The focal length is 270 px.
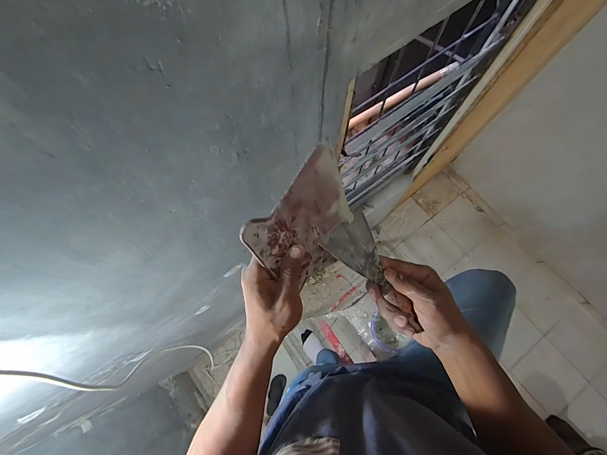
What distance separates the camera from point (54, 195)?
9.23 inches

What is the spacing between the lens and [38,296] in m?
0.322

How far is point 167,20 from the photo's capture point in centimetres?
18.3

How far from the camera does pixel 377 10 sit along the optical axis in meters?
0.298

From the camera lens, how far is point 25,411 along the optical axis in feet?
2.006

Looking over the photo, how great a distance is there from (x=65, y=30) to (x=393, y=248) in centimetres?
240.5

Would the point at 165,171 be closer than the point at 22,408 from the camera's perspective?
Yes

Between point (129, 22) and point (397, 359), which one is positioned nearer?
point (129, 22)

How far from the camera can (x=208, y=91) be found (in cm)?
24.7

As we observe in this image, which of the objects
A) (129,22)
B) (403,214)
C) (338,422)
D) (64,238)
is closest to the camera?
(129,22)

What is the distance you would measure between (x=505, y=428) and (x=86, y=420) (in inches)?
56.40

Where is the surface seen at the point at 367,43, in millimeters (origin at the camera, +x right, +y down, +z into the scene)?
(79, -227, 334)

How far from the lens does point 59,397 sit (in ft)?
2.264

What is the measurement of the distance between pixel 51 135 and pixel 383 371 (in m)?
0.579

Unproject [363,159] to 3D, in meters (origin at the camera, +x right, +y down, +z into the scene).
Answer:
(0.253, -0.286, 1.138)

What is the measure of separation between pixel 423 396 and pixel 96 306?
1.811ft

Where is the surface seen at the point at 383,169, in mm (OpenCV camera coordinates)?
(430, -311, 1448)

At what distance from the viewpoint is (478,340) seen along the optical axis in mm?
323

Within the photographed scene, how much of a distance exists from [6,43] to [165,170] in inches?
5.88

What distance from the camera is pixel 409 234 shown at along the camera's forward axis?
94.17 inches

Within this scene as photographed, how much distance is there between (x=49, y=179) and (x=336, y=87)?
12.80 inches

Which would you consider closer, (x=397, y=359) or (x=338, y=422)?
(x=338, y=422)

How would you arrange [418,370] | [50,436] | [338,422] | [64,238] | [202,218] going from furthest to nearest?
[50,436] → [418,370] → [202,218] → [338,422] → [64,238]
